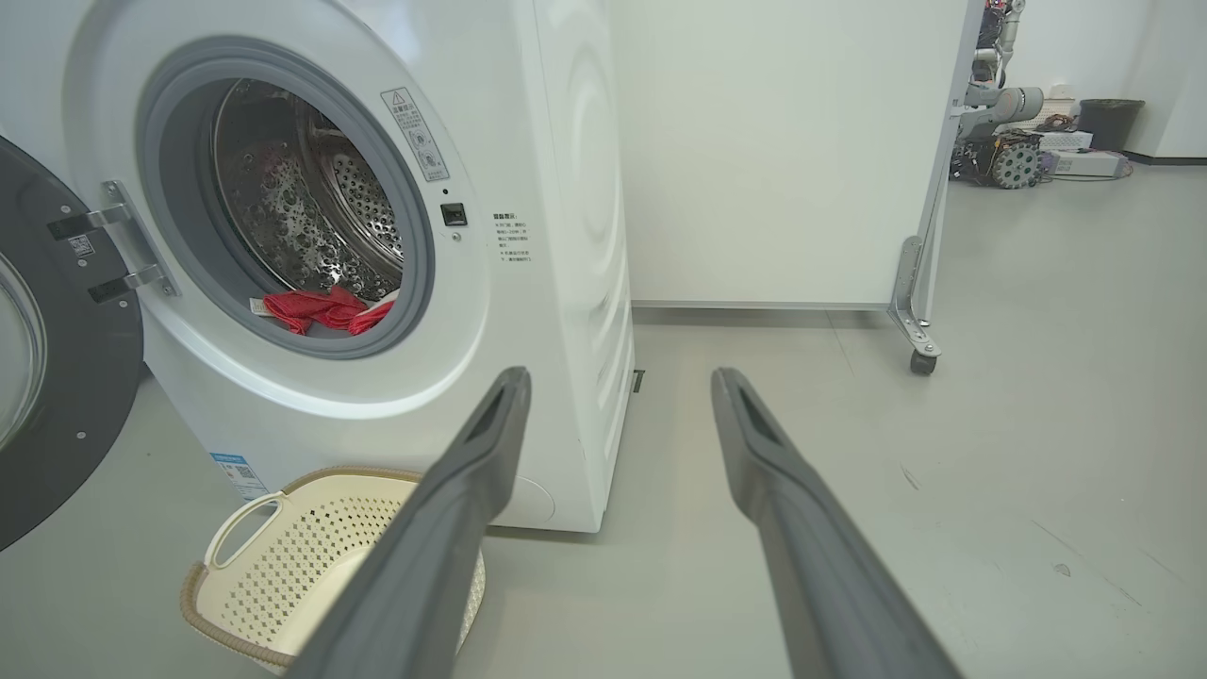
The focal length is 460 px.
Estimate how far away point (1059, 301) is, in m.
1.092
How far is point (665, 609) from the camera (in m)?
0.568
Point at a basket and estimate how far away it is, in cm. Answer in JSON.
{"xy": [257, 597], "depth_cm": 55.4}
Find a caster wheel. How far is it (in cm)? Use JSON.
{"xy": [919, 361], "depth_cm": 89.8}
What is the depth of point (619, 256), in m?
0.799
